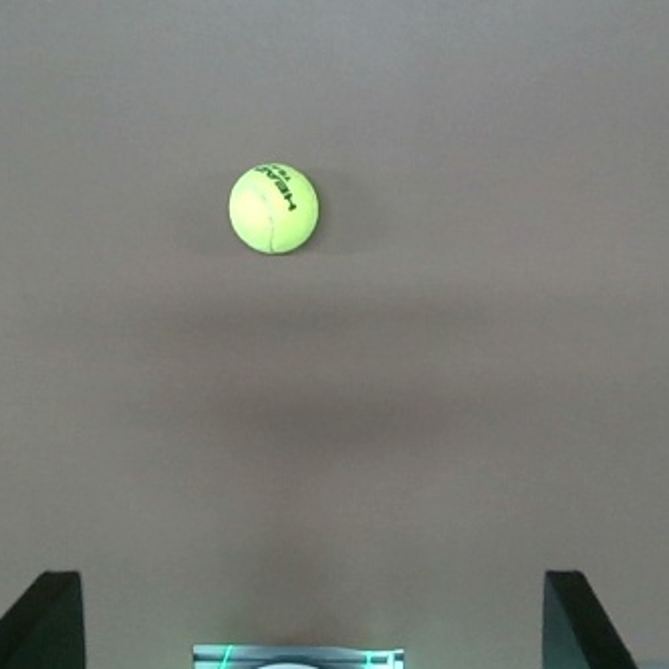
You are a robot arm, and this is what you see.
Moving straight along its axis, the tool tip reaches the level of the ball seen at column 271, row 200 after 16.0 inches.
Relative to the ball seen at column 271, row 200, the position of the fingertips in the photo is lower.
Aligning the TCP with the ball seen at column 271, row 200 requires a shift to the left.
